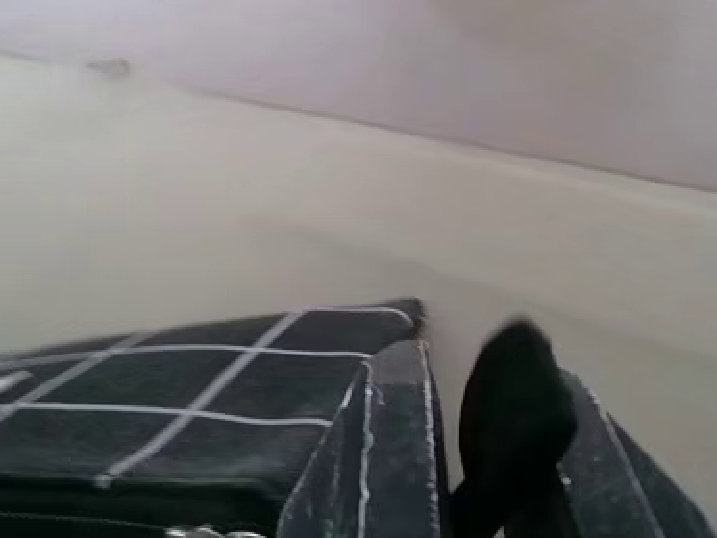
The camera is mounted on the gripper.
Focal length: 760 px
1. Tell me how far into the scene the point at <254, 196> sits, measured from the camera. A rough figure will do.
Depth: 29 cm.
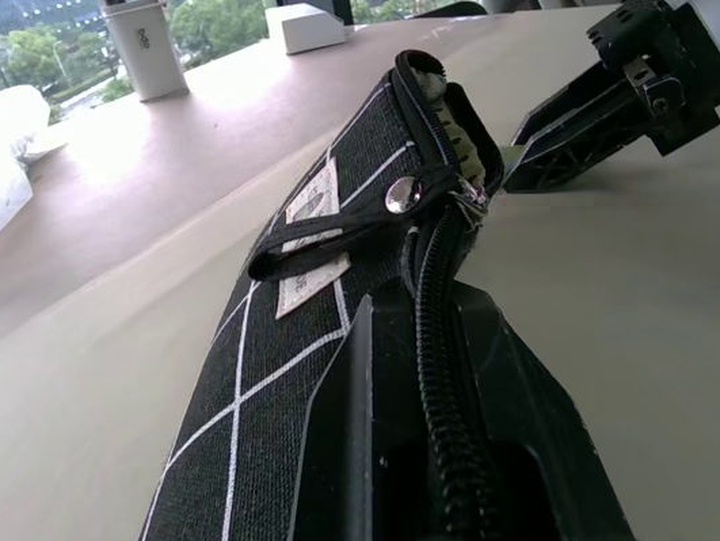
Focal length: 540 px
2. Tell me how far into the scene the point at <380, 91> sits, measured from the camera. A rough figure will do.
Depth: 15 cm.
